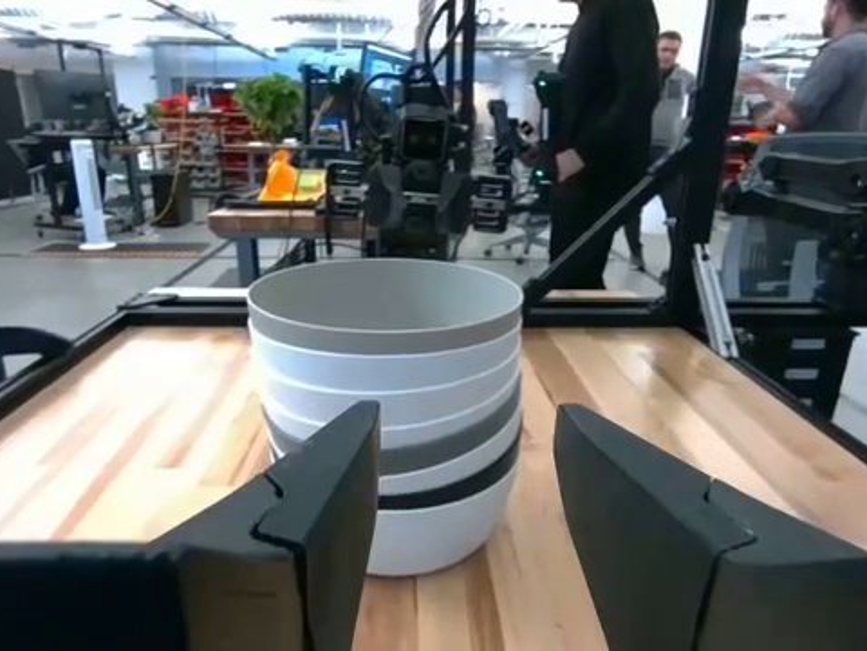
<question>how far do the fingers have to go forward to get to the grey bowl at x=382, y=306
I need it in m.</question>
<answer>~0.291 metres</answer>
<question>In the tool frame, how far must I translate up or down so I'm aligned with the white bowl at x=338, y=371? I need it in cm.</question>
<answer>6.0 centimetres down</answer>
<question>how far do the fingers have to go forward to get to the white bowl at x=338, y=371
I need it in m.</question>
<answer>~0.162 metres</answer>
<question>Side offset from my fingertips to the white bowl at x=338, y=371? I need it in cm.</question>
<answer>5.2 centimetres to the left</answer>
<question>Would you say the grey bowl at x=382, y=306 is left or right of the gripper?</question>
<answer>left</answer>
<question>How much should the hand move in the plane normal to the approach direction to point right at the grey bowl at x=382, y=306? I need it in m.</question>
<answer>0.041 metres to the left; 0.068 metres down</answer>
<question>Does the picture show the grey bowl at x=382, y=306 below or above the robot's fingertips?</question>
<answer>above</answer>
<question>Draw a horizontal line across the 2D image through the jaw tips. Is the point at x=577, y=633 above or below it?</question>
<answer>below</answer>
